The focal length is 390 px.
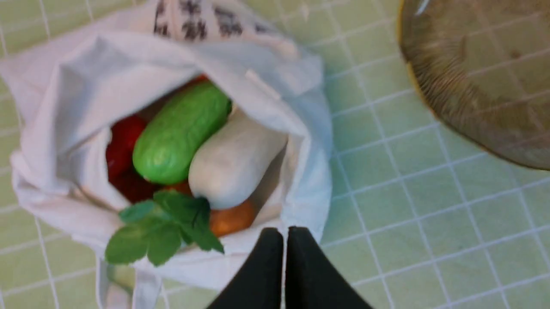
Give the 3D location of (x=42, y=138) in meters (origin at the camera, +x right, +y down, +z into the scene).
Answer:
(-0.148, -0.013, 0.247)

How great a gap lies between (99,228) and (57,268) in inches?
4.90

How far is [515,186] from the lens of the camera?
1.198 ft

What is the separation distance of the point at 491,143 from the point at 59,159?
35.0 cm

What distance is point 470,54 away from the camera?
0.39 metres

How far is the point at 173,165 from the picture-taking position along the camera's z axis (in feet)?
0.93

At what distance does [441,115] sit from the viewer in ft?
1.16

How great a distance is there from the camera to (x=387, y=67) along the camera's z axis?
1.278 ft

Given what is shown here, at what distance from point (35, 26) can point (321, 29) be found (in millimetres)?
292

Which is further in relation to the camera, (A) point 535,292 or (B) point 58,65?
(A) point 535,292

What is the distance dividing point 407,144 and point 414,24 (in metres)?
0.12

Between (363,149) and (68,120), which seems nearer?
(68,120)

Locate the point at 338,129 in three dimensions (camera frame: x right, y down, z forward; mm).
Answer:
(60, -29, 375)

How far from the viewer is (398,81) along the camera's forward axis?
1.267 feet

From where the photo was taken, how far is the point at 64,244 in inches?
14.08

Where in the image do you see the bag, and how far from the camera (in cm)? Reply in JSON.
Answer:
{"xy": [258, 60], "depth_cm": 27.3}

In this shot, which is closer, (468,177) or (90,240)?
(90,240)

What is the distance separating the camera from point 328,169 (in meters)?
0.24
